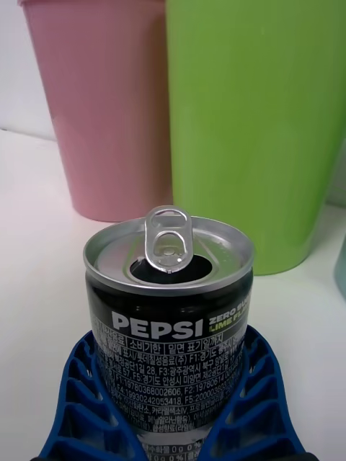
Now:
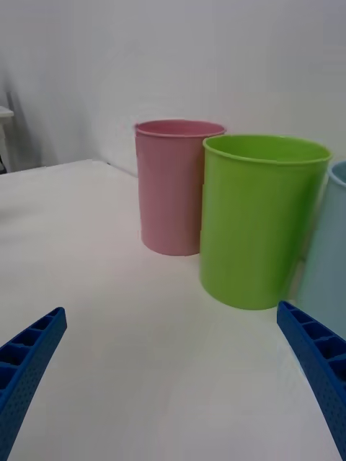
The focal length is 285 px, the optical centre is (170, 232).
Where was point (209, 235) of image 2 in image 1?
[193, 166]
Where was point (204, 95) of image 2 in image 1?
out of view
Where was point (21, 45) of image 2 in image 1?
out of view
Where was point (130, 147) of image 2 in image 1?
[30, 98]
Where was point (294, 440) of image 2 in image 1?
out of view
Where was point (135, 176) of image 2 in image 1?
[47, 139]
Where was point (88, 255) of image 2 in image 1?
out of view
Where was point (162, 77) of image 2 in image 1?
out of view
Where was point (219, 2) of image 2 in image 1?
out of view
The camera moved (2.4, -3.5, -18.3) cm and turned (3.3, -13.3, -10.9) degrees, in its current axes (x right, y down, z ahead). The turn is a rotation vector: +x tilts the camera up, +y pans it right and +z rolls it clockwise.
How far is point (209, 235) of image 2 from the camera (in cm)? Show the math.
Match in image 1: (193, 166)
Lens distortion: small
With the camera's turn undone = (193, 166) rotated by (-3.3, 13.3, 10.9) degrees = (272, 192)
Shift in x = 272 - 209 = 63 px
Pixels from centre = 272 - 170 = 102 px
Depth = (focal length × move right - pixels from centre × move ahead) / shift = (285 × 2.4 - 102 × (-18.3)) / 63 = (684 - (-1866.6)) / 63 = 2550.6 / 63 = 40.5 cm
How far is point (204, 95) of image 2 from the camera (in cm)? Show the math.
Match in image 1: out of view, so can't triangulate
Depth by eye ≈ 58.9 cm
